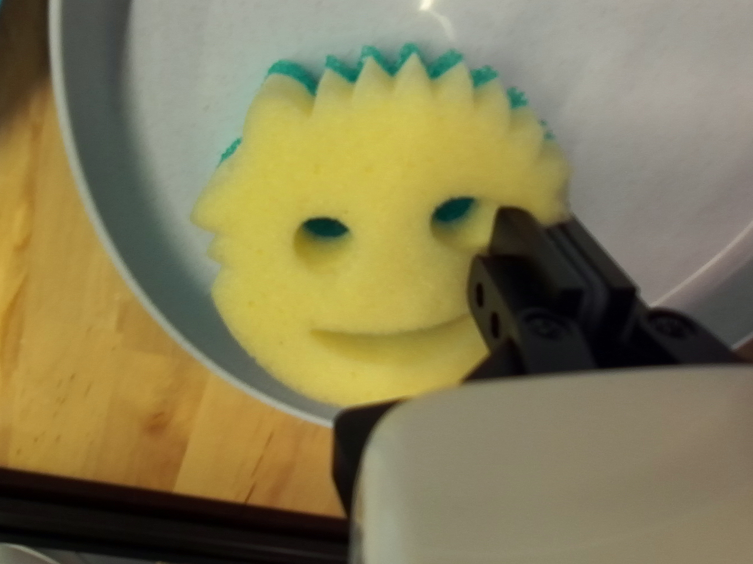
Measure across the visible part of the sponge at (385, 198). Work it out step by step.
Physical size ~ 9.9 cm
Edges: (281, 381), (463, 63)
Size in pixels = sqrt((463 - 281)**2 + (381 - 63)**2) = 366 px
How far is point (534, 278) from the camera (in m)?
0.128
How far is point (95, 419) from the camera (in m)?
0.238
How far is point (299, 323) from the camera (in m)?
0.165
